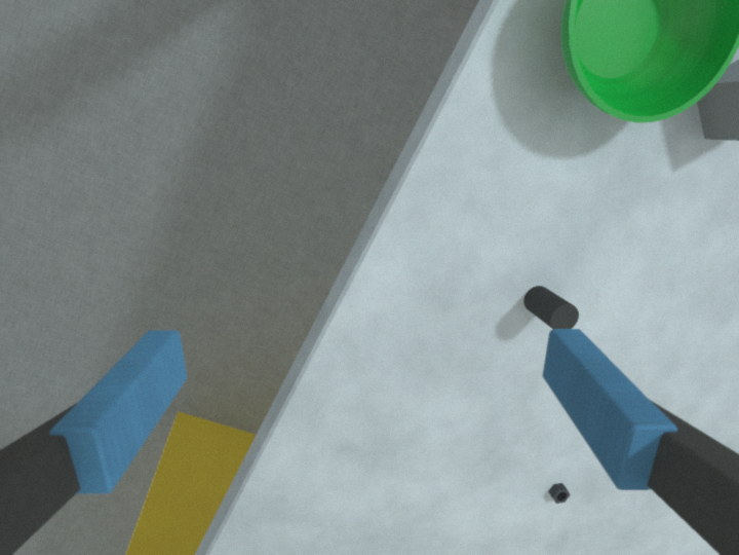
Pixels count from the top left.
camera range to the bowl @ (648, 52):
24.2 centimeters
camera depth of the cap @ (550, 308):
25.7 centimeters
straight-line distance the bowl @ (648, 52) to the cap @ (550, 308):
14.9 centimeters
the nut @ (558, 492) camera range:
33.7 centimeters
